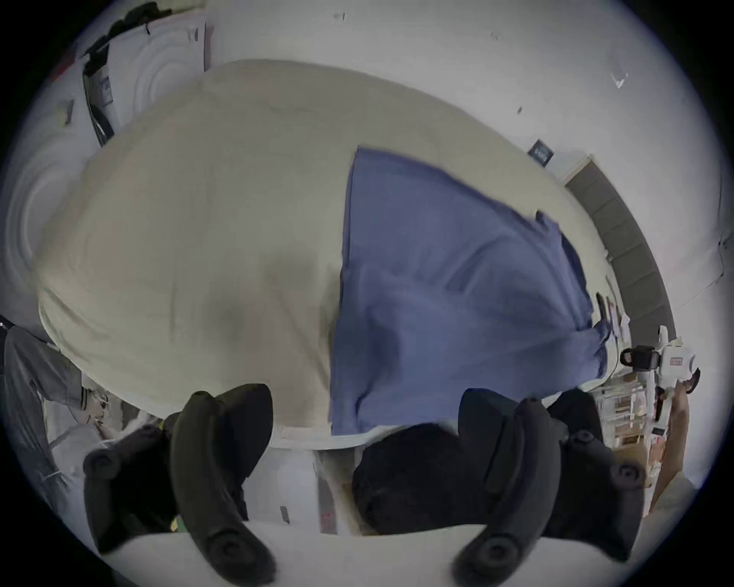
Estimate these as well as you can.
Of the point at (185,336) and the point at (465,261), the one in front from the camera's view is the point at (185,336).
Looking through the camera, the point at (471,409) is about 8.5 centimetres away.
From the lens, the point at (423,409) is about 20.6 centimetres away.
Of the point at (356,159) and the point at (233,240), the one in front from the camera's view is the point at (233,240).
